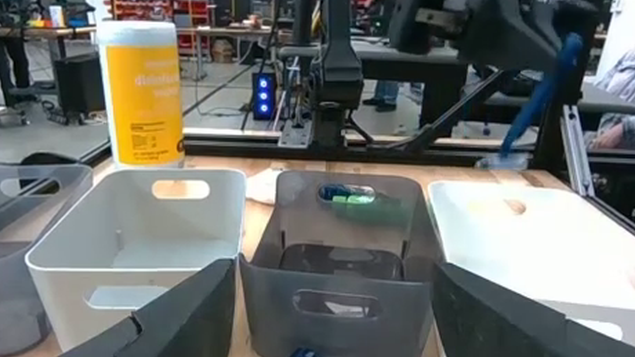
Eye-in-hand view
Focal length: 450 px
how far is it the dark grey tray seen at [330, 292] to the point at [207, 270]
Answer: 20.3 centimetres.
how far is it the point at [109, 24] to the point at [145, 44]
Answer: 5.1 centimetres.
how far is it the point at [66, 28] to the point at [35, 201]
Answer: 358.0 centimetres.
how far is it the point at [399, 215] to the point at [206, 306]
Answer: 39.5 centimetres.
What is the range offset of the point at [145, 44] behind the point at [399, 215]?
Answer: 10.9 centimetres.
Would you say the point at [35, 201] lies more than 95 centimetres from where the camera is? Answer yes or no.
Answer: No.
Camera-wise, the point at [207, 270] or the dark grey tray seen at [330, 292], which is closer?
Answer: The point at [207, 270].
